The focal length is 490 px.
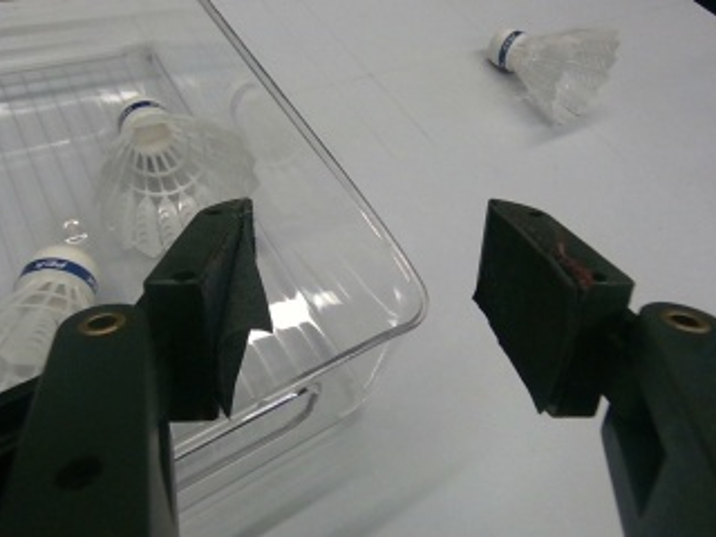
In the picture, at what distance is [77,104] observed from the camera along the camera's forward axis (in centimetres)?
25.4

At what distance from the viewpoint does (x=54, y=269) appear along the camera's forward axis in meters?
0.166

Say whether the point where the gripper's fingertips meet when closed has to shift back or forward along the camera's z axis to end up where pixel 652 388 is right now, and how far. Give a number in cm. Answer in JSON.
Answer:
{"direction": "back", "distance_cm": 4.1}

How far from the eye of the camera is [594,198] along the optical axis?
0.972ft

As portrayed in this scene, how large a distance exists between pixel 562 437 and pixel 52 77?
12.38 inches

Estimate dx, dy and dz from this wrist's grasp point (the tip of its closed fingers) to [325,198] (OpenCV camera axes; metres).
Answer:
(-0.019, -0.032, 0.145)

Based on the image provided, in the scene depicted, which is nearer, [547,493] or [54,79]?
[547,493]

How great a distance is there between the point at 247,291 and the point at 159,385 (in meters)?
0.035

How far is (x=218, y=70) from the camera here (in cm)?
29.4

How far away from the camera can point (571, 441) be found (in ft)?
0.669

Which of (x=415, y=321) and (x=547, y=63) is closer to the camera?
(x=415, y=321)

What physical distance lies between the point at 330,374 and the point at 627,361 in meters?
0.136

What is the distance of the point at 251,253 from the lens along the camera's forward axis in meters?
0.105

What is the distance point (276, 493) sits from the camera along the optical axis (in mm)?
169

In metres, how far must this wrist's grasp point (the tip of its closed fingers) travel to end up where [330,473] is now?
0.106

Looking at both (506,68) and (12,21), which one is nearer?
(12,21)

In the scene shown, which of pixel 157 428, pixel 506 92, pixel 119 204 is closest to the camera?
pixel 157 428

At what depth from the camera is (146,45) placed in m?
0.292

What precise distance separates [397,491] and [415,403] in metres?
0.035

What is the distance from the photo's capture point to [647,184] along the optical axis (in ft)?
1.031

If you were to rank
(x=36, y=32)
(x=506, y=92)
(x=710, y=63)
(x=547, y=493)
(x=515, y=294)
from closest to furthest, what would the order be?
1. (x=515, y=294)
2. (x=547, y=493)
3. (x=36, y=32)
4. (x=506, y=92)
5. (x=710, y=63)

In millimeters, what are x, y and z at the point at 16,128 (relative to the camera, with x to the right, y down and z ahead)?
(-171, -70, 237)

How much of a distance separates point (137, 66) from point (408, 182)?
173 millimetres

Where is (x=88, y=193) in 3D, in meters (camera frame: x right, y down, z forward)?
(-0.126, -0.035, 0.223)

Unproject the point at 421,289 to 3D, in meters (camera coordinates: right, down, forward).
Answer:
(0.030, 0.010, 0.227)

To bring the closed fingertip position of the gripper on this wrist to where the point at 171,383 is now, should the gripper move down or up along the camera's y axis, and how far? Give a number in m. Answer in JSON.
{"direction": "down", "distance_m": 0.023}

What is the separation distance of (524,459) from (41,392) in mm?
183
